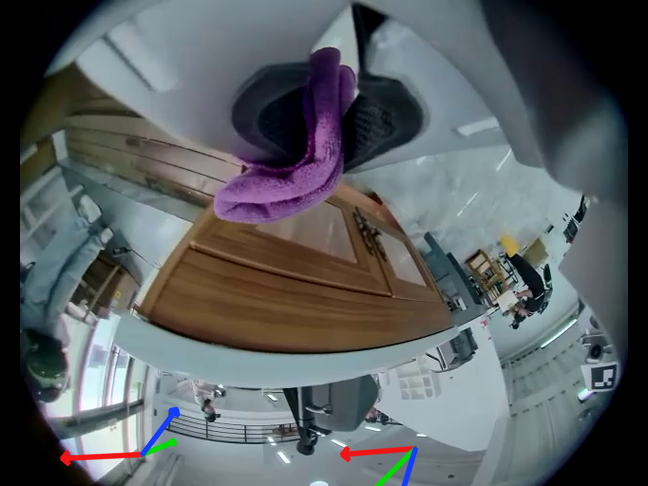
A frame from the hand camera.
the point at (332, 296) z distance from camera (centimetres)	16.0
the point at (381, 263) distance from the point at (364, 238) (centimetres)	6.4
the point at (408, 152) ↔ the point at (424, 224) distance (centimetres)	125.3
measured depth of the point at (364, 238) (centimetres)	30.1
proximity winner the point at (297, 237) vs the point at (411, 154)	point at (411, 154)
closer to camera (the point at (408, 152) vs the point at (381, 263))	point at (408, 152)
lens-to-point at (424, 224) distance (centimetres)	103.2
